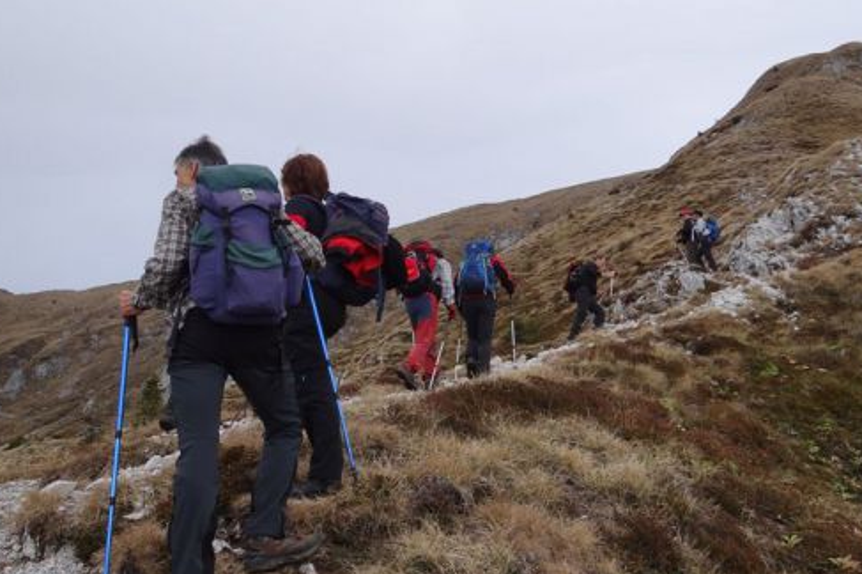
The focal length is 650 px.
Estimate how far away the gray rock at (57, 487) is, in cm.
687.9
